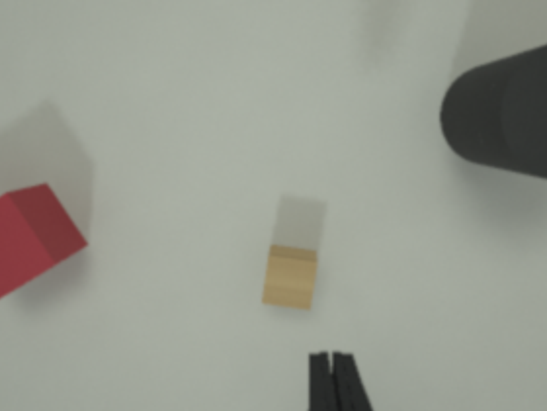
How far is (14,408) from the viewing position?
9.39 inches

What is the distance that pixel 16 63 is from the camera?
0.215m

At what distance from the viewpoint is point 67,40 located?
213mm

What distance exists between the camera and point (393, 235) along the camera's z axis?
219 mm

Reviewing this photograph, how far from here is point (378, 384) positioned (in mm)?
229

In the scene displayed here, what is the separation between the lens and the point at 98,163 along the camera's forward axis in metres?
0.220

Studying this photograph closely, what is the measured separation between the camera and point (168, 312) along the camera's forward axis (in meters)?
0.229

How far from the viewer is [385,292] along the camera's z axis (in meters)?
0.223

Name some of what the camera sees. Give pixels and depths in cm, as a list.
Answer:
- block (12,241): 19.4 cm
- cube (290,276): 20.4 cm
